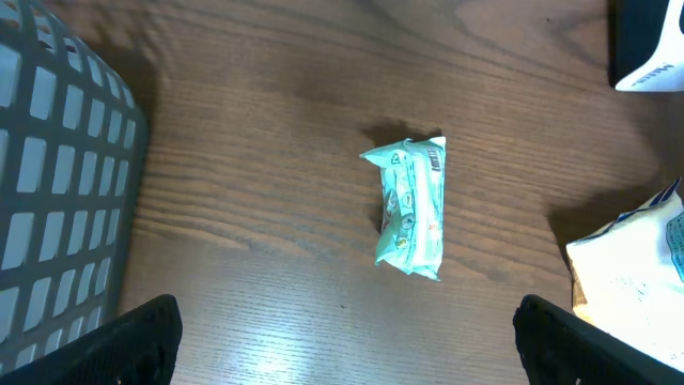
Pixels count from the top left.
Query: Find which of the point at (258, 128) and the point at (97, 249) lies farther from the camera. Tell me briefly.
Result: The point at (258, 128), by depth.
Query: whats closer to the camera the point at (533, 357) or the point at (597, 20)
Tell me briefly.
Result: The point at (533, 357), it seems.
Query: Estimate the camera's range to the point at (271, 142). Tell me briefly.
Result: Somewhere near 318 millimeters.
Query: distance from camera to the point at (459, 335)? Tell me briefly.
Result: Somewhere near 317 millimeters.
